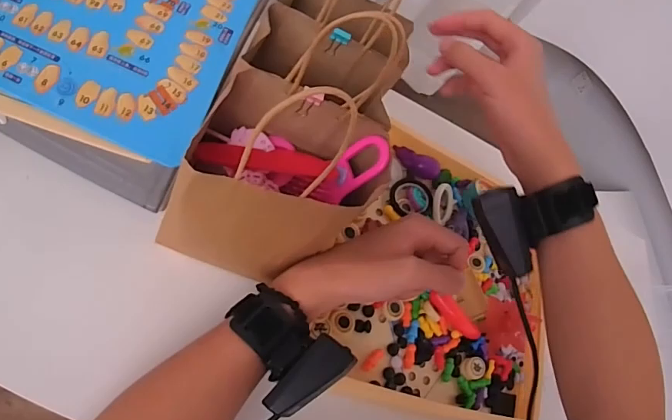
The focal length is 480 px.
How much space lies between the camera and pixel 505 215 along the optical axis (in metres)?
0.34

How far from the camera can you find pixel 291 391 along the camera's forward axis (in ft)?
1.05

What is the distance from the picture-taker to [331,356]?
0.33 metres

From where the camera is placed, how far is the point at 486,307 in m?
0.51

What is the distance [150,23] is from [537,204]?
1.035ft

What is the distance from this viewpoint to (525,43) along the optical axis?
13.44 inches

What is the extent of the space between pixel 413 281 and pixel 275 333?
0.10 meters

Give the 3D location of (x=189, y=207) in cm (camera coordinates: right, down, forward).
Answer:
(-9.3, -0.1, 29.2)

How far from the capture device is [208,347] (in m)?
0.31

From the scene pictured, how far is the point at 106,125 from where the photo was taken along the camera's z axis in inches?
10.39

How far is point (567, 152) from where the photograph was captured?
32.2 cm

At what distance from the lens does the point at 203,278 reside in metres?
0.40

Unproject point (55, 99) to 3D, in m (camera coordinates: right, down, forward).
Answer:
(-0.174, -0.064, 0.250)

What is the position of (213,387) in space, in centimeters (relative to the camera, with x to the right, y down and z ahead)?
(-7.9, 12.0, 29.3)
